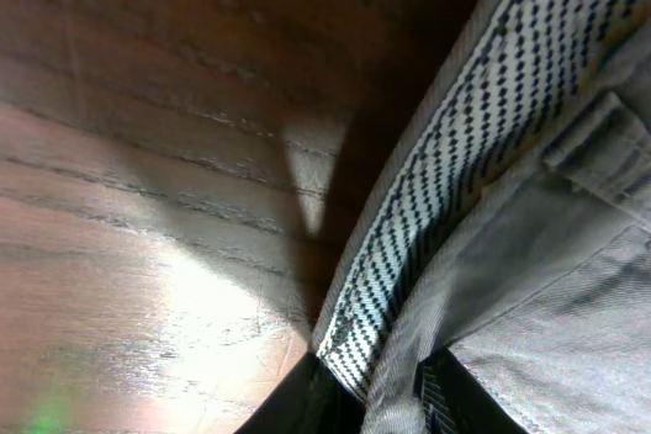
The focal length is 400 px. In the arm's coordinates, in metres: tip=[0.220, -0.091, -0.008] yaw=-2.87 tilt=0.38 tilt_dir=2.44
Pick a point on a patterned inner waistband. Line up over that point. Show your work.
Patterned inner waistband: pixel (475, 185)
Spot straight below the gripper: (373, 364)
Gap right in the picture: about 0.018 m
Gap up in the picture: about 0.048 m
Picture right, in the arm's axes = (cos(yaw), sin(yaw)) = (cos(-2.87), sin(-2.87)) = (-0.963, -0.268)
Picture up, in the arm's axes = (-sin(yaw), cos(yaw)) = (0.268, -0.963)
Move = gap right * picture right + gap up * picture up = 0.018 * (-0.963, -0.268) + 0.048 * (0.268, -0.963) = (-0.004, -0.051) m
Target = tip + move = (0.220, -0.091) + (-0.004, -0.051) = (0.216, -0.142) m
Distance to move = sqrt((-0.004)^2 + (-0.051)^2) = 0.051 m
Lined up to begin with (within 0.02 m)? 0.051 >= 0.02, so no
